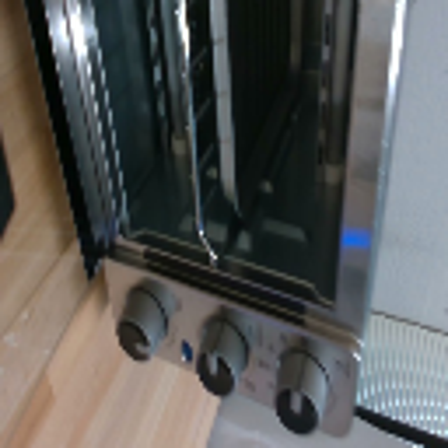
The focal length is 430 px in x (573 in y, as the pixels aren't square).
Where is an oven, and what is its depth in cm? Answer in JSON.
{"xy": [225, 162], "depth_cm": 29.1}
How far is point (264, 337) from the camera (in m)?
0.296
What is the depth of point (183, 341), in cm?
33.0
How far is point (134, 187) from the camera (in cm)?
34.5
